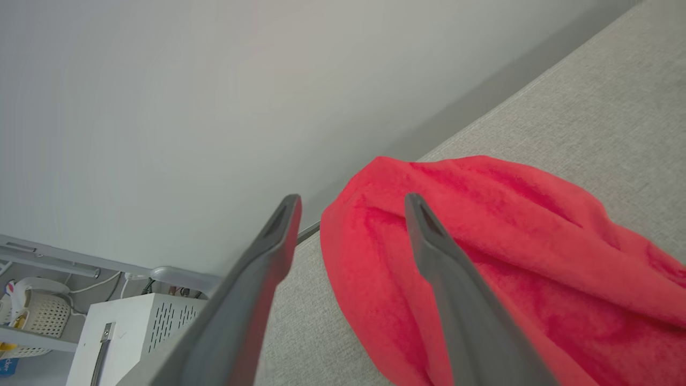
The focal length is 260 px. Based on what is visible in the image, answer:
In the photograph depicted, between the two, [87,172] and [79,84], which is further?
[87,172]

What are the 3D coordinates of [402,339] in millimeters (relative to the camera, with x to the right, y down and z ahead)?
(37, 96, 161)

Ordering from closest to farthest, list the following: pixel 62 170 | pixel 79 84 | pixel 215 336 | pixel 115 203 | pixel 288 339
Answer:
pixel 215 336 → pixel 288 339 → pixel 79 84 → pixel 62 170 → pixel 115 203

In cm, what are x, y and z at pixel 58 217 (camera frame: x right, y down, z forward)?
(-33.4, 3.7, 28.8)

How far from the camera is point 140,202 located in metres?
0.324

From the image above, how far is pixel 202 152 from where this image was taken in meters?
0.311

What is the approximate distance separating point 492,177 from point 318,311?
0.154 metres

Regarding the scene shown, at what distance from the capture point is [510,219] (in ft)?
0.517

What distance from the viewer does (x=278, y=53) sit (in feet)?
0.903

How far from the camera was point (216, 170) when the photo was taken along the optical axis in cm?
34.6

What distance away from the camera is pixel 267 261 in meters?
0.077

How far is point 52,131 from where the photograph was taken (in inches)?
9.00

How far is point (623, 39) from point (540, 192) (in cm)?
19.7

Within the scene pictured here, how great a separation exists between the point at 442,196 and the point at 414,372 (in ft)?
0.363

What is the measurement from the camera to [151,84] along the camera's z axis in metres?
0.238

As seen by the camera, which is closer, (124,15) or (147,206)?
(124,15)

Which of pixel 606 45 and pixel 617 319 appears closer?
pixel 617 319

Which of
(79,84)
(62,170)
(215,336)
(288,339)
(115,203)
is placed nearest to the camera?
(215,336)

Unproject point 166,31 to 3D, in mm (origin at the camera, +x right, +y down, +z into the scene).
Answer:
(-151, -132, 217)

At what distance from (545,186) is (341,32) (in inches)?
9.89

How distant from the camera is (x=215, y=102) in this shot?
0.276 meters

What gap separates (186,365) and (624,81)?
1.070ft

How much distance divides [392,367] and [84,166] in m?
0.345
